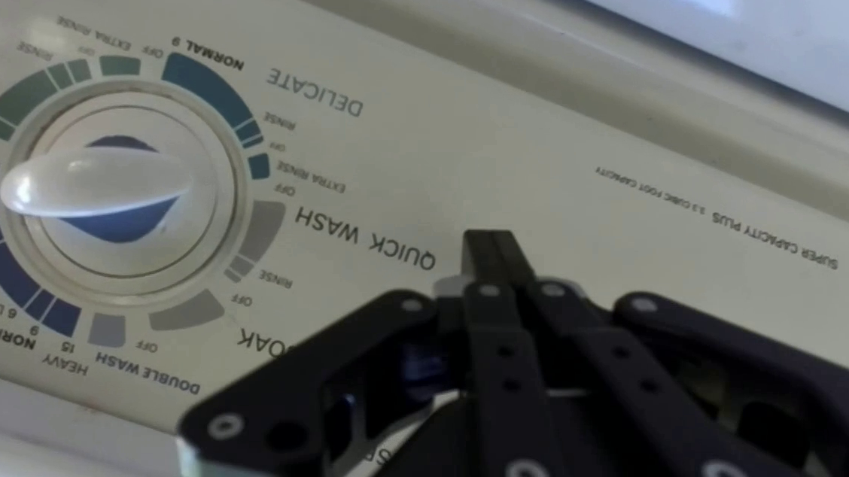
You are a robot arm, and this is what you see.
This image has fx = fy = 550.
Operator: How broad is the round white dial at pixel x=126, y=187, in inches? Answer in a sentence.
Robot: Measured across, the round white dial at pixel x=126, y=187 comes to 0.7 in.
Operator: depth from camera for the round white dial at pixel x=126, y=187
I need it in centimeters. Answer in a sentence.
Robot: The distance between the lens and the round white dial at pixel x=126, y=187 is 14.3 cm.
